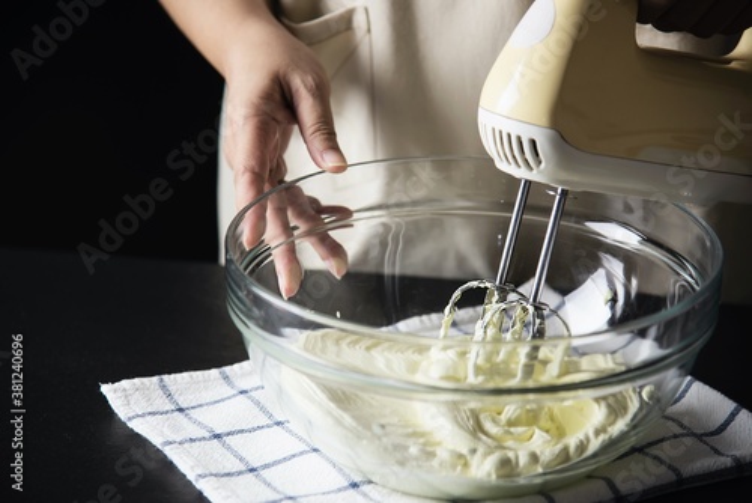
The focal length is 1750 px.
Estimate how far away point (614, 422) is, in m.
0.88
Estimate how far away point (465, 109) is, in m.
1.19
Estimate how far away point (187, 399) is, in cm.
97.3
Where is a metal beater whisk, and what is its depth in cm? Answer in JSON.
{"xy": [504, 294], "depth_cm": 100.7}
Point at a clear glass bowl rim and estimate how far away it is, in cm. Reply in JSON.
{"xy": [405, 336], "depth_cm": 80.9}
